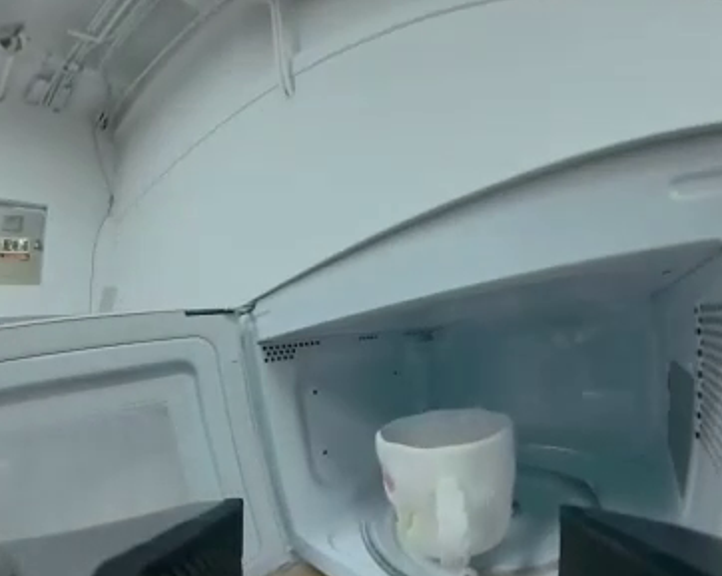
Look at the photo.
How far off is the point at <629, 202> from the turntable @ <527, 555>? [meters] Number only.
0.216
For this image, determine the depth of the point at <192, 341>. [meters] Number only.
0.219
